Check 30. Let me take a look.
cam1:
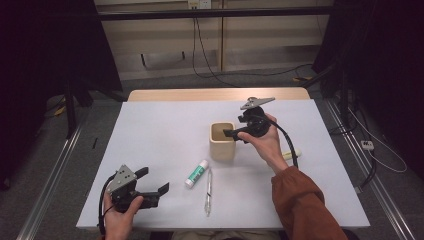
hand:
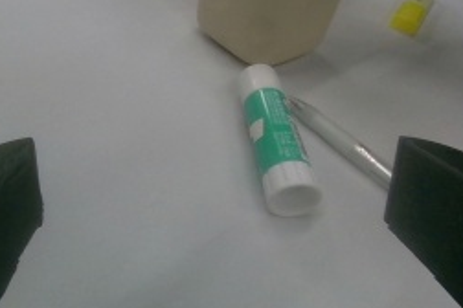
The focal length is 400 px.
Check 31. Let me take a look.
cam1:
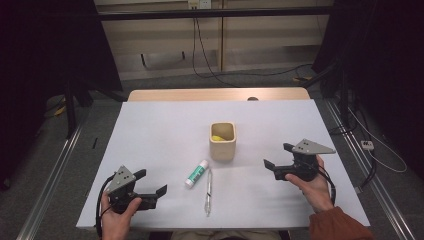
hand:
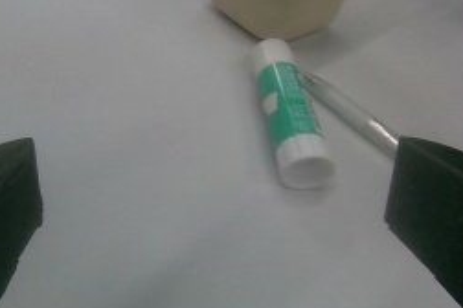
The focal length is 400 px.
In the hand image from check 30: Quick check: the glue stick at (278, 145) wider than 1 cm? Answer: yes
